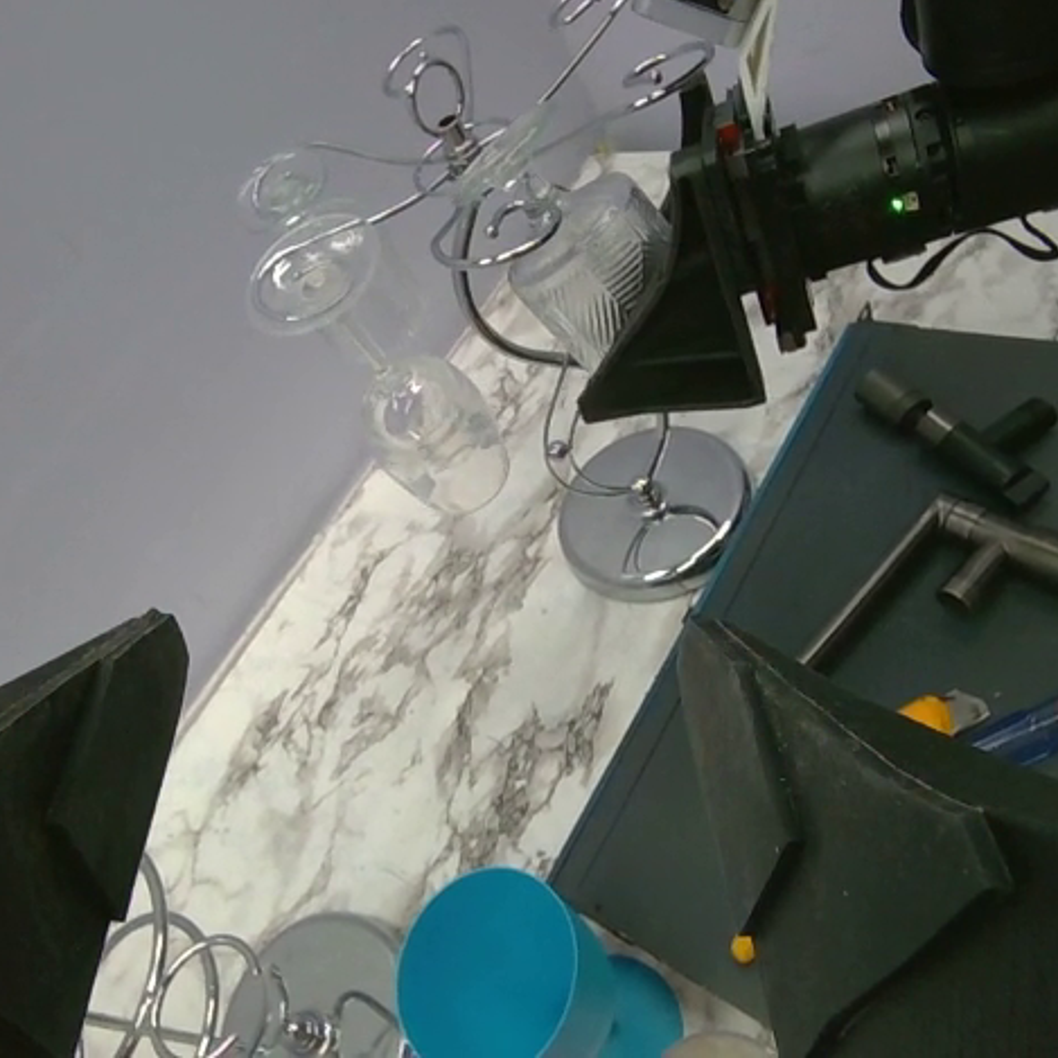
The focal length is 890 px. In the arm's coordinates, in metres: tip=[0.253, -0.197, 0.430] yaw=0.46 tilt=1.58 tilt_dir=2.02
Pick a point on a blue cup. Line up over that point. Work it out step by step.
Blue cup: pixel (504, 977)
Where the gripper would land: (818, 1057)
Error right in the image ~ -0.124 m
Error up in the image ~ 0.028 m
Image right, in the arm's axes = (cos(yaw), sin(yaw)) = (cos(0.46), sin(0.46)) = (0.896, 0.444)
Image up, in the arm's axes = (-sin(yaw), cos(yaw)) = (-0.444, 0.896)
Move = error right * image right + error up * image up = -0.124 * (0.896, 0.444) + 0.028 * (-0.444, 0.896) = (-0.124, -0.030) m
Goal = tip + move = (0.253, -0.197) + (-0.124, -0.030) = (0.129, -0.227) m
Length of the move = sqrt((-0.124)**2 + (-0.030)**2) = 0.128 m
Lined up before moving (within 0.02 m)? 0.128 >= 0.02, so no
